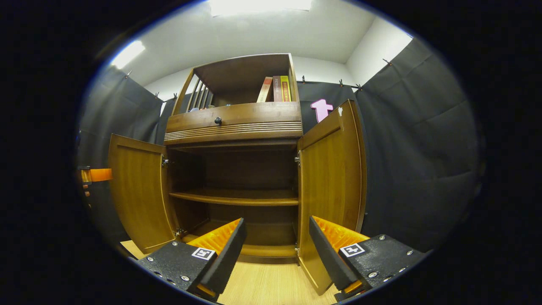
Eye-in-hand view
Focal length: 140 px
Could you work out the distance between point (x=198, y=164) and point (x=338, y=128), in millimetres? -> Somewhere around 821mm.
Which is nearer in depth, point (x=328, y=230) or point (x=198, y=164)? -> Point (x=328, y=230) is in front.
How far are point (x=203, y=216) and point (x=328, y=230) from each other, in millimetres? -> It's about 907mm.
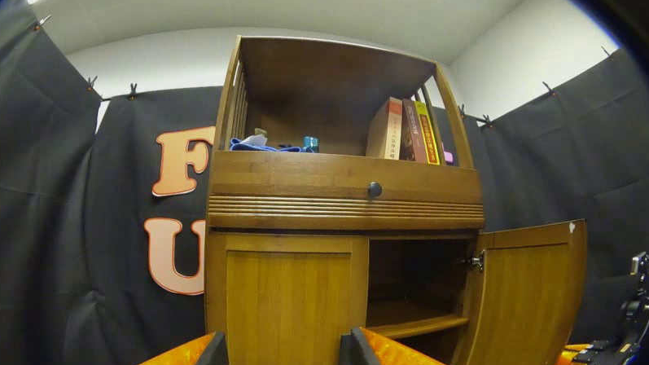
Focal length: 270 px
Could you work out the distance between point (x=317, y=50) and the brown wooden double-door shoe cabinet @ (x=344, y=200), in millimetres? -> Somewhere around 548mm.
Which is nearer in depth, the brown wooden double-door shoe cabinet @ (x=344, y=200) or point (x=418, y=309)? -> The brown wooden double-door shoe cabinet @ (x=344, y=200) is in front.
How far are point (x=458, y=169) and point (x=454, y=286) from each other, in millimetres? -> It's about 317mm.
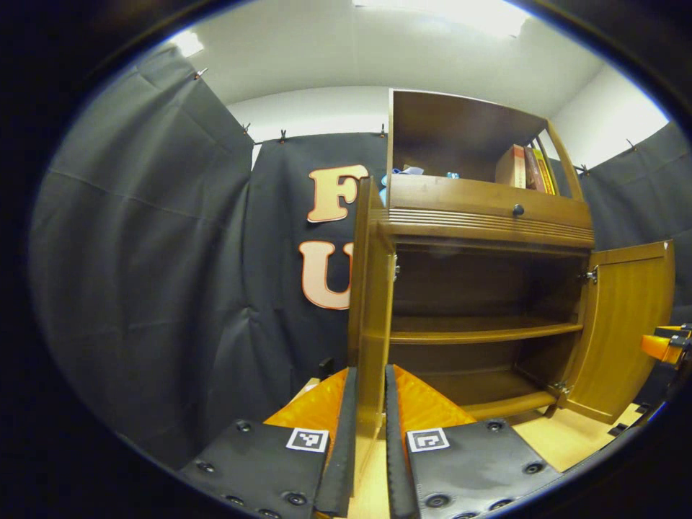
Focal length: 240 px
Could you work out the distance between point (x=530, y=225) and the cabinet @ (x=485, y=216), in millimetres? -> Somewhere around 38mm.
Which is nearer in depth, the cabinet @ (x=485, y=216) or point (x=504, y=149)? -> The cabinet @ (x=485, y=216) is in front.
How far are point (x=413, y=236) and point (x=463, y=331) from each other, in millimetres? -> It's about 105mm.
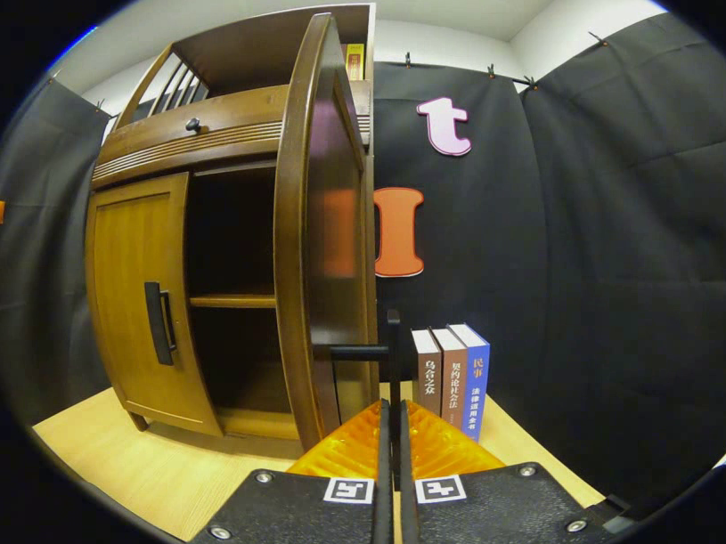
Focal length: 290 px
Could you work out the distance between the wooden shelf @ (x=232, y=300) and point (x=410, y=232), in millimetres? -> Somewhere around 698mm.
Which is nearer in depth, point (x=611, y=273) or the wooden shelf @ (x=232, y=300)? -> The wooden shelf @ (x=232, y=300) is in front.
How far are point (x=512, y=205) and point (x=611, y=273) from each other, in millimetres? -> It's about 464mm.
